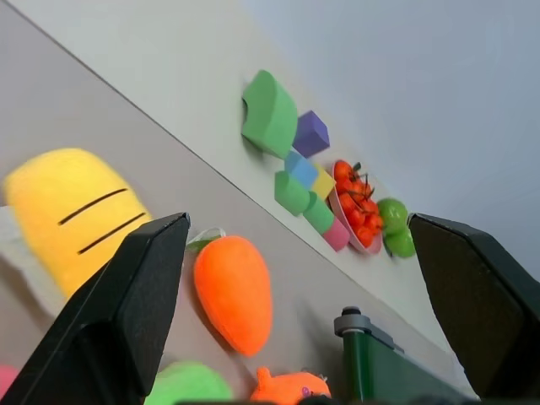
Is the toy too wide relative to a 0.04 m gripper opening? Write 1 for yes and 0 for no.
1
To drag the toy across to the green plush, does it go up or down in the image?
down
